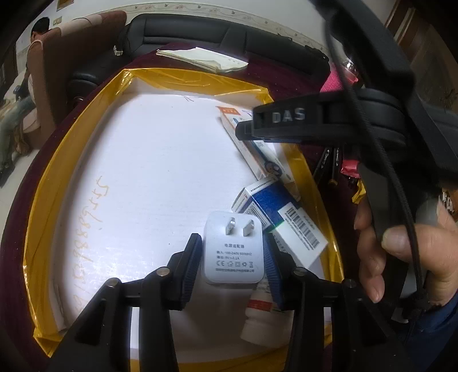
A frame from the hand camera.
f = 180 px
For a 20 millimetres opening, is the white charger narrow enough? (yes/no) Answer: no
Estimate depth: the white charger. Answer: The white charger sits about 99 millimetres away.
